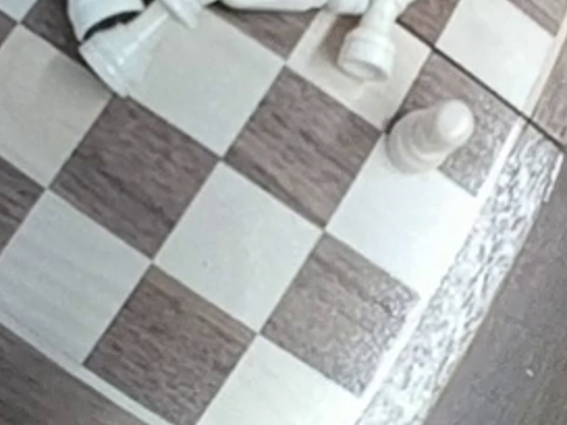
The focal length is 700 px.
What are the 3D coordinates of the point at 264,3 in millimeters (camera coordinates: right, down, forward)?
(-4, -50, 163)

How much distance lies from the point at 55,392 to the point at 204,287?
4.4 centimetres

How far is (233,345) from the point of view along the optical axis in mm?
165

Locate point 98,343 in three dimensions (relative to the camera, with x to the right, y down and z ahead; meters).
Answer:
(-0.043, 0.031, 0.158)

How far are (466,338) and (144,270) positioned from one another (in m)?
0.084

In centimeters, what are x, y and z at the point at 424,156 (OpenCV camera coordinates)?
(3.4, -1.3, 16.6)

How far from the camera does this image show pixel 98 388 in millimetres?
157

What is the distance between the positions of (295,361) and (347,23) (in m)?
0.087

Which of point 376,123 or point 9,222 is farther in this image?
point 376,123

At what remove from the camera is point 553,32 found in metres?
0.193

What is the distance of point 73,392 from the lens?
15.5 centimetres

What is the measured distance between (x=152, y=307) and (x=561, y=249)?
0.132 m

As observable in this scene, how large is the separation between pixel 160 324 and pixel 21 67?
0.071 m

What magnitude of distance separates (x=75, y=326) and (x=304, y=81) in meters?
0.082

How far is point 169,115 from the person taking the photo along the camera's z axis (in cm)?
16.6

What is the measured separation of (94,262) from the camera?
159 mm

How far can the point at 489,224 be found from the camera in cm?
18.2

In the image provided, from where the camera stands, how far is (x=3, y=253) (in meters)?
0.155

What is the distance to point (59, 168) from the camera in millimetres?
159
